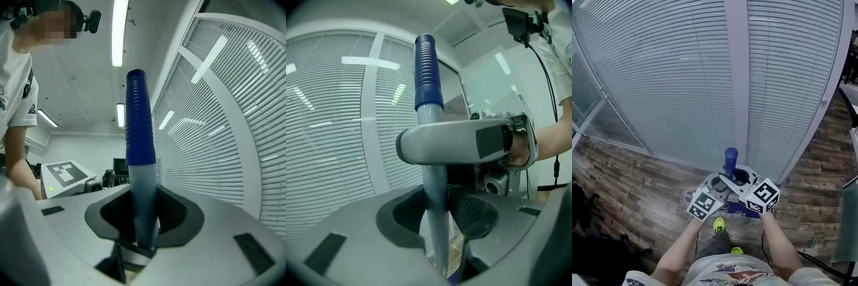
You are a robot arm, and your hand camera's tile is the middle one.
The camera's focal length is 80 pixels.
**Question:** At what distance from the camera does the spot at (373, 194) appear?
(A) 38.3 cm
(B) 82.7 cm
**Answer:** (A) 38.3 cm

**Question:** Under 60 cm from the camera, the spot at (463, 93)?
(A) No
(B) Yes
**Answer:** (A) No

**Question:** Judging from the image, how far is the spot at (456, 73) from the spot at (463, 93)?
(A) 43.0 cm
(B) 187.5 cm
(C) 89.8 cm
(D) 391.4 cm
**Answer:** (A) 43.0 cm

